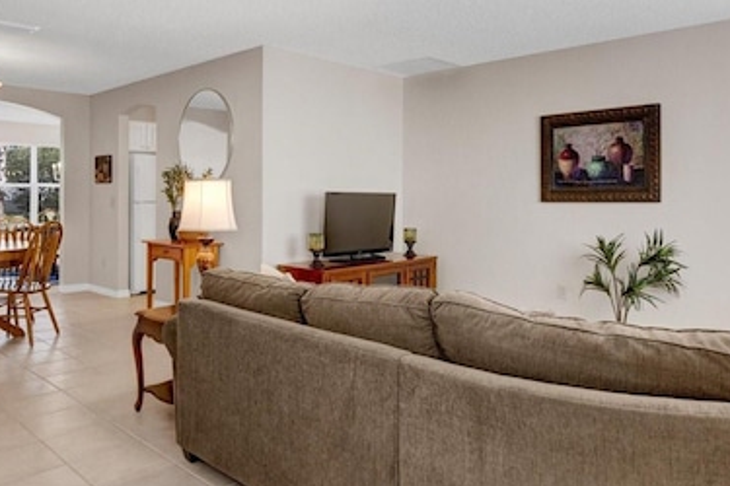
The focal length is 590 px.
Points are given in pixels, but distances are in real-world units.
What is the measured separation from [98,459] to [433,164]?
13.6 feet

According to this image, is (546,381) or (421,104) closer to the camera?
(546,381)

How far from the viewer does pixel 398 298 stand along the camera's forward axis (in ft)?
6.46

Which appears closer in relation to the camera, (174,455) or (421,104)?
(174,455)

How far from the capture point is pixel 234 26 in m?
4.23

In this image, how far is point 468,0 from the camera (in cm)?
369

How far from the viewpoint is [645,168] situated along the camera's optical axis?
15.2ft

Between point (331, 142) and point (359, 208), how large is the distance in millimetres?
670

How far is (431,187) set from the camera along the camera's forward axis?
236 inches

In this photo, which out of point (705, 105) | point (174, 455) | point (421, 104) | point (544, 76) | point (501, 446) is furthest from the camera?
point (421, 104)

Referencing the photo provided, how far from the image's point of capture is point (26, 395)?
355 centimetres

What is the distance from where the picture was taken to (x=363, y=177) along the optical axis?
5.76 meters

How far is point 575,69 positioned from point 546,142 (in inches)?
25.8

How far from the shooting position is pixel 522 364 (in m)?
1.63

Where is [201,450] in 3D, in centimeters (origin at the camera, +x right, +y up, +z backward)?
(-70, -88, -258)

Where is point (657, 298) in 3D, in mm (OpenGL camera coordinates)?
(2228, -411, -4663)

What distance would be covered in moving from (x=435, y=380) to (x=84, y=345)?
153 inches

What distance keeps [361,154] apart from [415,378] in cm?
418

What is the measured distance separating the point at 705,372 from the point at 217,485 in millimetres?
1911

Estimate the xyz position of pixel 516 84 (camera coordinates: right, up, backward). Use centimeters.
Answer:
(136, 144, -529)

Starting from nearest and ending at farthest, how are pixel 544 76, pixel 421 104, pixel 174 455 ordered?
1. pixel 174 455
2. pixel 544 76
3. pixel 421 104

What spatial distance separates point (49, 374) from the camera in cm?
396
